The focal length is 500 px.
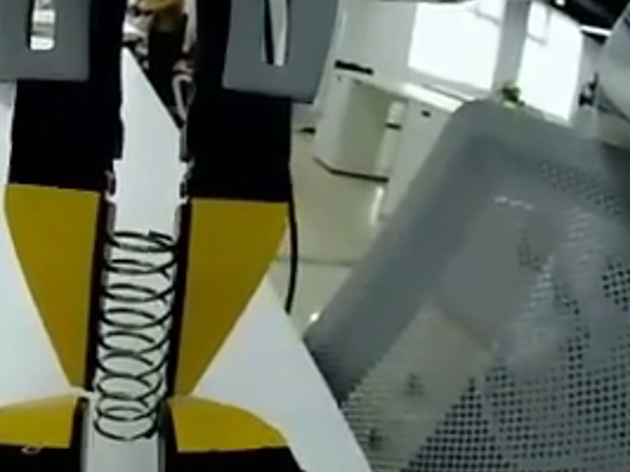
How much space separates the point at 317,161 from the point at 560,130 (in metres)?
3.826

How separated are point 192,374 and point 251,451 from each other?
22mm

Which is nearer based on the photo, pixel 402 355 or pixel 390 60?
pixel 402 355

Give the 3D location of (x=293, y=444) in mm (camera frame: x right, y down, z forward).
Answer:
(-4, 92, 209)

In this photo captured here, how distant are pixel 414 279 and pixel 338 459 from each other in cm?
10.6

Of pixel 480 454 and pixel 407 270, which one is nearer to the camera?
pixel 480 454

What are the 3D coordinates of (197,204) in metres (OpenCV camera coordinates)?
(-0.024, -0.006, 0.097)

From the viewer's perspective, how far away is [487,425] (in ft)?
0.753

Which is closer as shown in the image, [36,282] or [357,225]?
[36,282]

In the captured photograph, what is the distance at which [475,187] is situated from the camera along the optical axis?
0.264m

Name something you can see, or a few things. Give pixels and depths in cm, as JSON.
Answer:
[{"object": "spring", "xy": [133, 329], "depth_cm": 10.3}]

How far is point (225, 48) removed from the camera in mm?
98

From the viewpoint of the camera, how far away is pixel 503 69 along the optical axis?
15.154 ft

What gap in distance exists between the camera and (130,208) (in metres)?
0.381

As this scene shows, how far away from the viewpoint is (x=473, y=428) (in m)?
0.233

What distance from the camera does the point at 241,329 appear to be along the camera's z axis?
0.279 meters

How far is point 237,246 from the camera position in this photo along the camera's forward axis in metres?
0.101

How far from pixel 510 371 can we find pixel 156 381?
0.627ft
